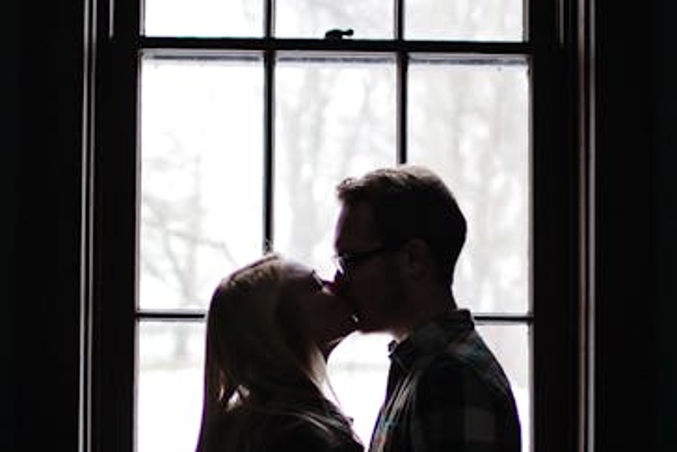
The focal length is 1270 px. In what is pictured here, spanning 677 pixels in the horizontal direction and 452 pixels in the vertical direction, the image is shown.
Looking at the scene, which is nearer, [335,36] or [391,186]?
[391,186]

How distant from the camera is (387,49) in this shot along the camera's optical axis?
2834 millimetres

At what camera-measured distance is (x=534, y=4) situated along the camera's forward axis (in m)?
2.85

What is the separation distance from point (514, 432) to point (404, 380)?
220mm

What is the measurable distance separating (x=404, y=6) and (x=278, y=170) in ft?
1.54

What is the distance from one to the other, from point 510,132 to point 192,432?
3.23 feet

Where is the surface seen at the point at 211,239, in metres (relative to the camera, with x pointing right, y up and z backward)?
(-0.29, -0.03, -2.83)

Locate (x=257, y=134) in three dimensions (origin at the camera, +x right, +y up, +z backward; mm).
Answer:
(-183, 206, -2850)

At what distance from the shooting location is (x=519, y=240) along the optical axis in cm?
286

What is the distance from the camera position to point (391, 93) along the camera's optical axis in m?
2.86

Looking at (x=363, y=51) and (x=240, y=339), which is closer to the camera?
(x=240, y=339)

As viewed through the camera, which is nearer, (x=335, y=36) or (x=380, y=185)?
(x=380, y=185)

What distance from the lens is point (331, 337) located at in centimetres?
213

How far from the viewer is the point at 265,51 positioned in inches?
112

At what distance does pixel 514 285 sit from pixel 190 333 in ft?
2.41

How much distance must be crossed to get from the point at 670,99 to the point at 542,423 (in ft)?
2.49

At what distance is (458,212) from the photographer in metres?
2.04

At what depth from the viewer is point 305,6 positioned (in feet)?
9.38

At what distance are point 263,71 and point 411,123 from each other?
0.36m

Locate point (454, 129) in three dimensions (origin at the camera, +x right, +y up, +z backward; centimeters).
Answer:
(26, 22, -286)

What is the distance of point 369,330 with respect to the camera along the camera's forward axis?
6.91ft
